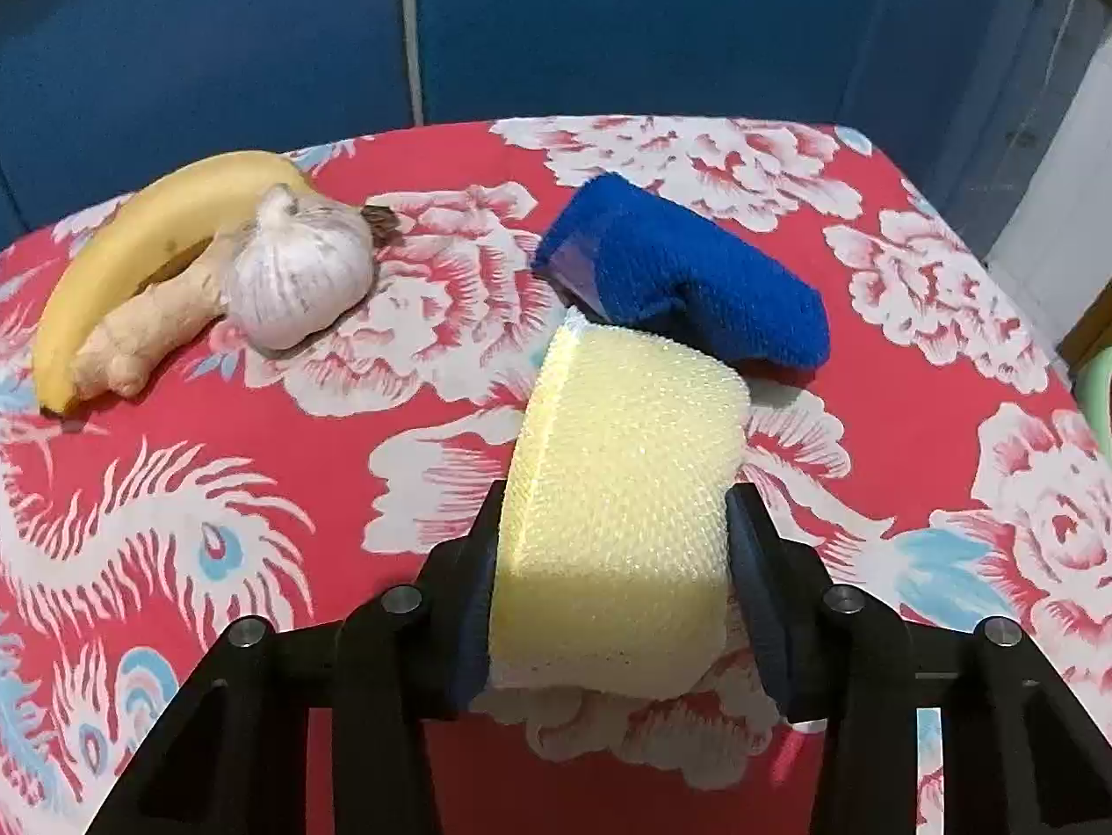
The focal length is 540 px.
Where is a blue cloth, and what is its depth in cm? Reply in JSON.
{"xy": [686, 273], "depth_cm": 12.7}
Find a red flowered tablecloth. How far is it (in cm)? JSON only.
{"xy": [201, 502], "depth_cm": 11.4}
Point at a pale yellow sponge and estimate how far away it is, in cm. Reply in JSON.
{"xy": [624, 502], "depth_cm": 10.5}
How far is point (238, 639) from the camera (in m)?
0.060
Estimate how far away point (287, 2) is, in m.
0.257
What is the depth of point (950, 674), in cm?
6.2
